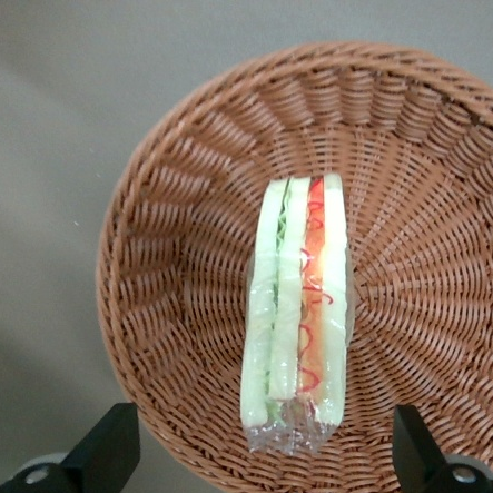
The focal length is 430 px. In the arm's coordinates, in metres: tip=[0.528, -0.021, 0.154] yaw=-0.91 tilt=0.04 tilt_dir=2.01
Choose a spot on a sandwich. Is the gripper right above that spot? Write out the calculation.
Sandwich: at (296, 311)
Spot straight below the gripper: (276, 379)
Gap right in the image ≈ 0.009 m
Gap up in the image ≈ 0.026 m
Image right, in the arm's axes = (cos(yaw), sin(yaw)) = (cos(-0.91), sin(-0.91)) = (0.614, -0.790)
Image up, in the arm's axes = (-sin(yaw), cos(yaw)) = (0.790, 0.614)
Move = gap right · image right + gap up · image up = 0.009 · (0.614, -0.790) + 0.026 · (0.790, 0.614) = (0.026, 0.009) m
New position = tip + move = (0.528, -0.021) + (0.026, 0.009) = (0.554, -0.012) m
Distance to move = √(0.026² + 0.009²) = 0.028 m
Lined up (within 0.02 m)? 0.028 ≥ 0.02, so no
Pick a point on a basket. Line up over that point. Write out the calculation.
Basket: at (465, 278)
Spot straight below the gripper: (276, 379)
Gap right in the image ≈ 0.118 m
Gap up in the image ≈ 0.027 m
Image right, in the arm's axes = (cos(yaw), sin(yaw)) = (cos(-0.91), sin(-0.91)) = (0.614, -0.790)
Image up, in the arm's axes = (-sin(yaw), cos(yaw)) = (0.790, 0.614)
Move = gap right · image right + gap up · image up = 0.118 · (0.614, -0.790) + 0.027 · (0.790, 0.614) = (0.094, -0.077) m
New position = tip + move = (0.528, -0.021) + (0.094, -0.077) = (0.622, -0.098) m
Distance to move = √(0.094² + (-0.077)²) = 0.122 m
Already lined up (within 0.02 m)? 0.122 ≥ 0.02, so no
